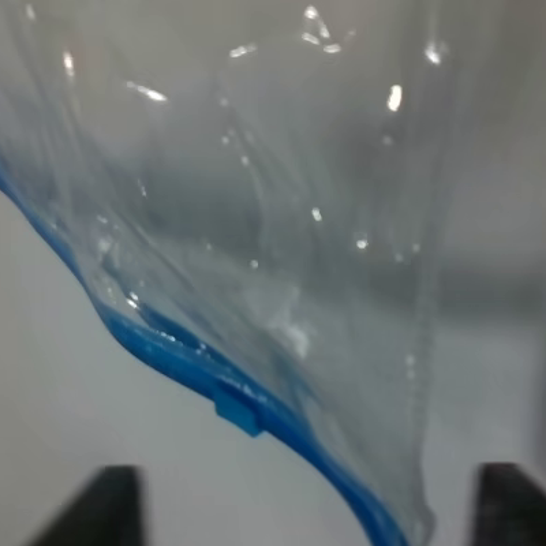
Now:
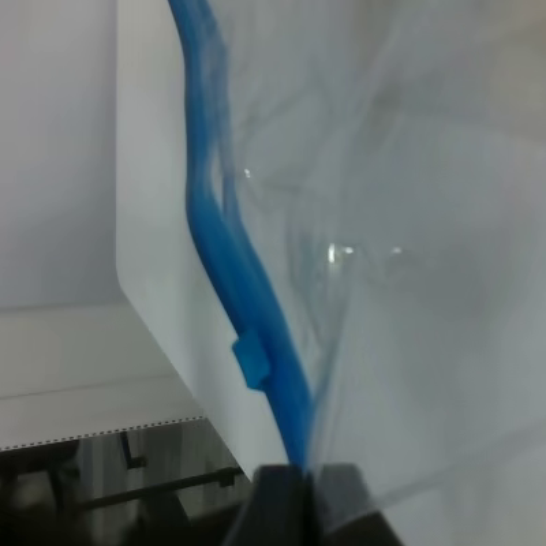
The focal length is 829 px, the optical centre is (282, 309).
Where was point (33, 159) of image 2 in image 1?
out of view
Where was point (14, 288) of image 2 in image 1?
out of view
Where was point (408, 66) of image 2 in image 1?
out of view
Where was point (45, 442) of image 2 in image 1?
out of view
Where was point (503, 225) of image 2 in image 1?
out of view
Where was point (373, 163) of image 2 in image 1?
out of view
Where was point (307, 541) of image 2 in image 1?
on the gripper
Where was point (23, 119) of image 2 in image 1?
out of view
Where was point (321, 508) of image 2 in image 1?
on the gripper
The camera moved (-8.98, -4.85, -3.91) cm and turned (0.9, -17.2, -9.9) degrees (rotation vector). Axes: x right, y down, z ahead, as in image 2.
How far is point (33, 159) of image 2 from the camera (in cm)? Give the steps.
Same point in image 1: out of view, so can't triangulate
Depth ≈ 78.4 cm
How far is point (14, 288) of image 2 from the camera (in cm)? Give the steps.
Same point in image 1: out of view, so can't triangulate
Depth ≈ 90.6 cm
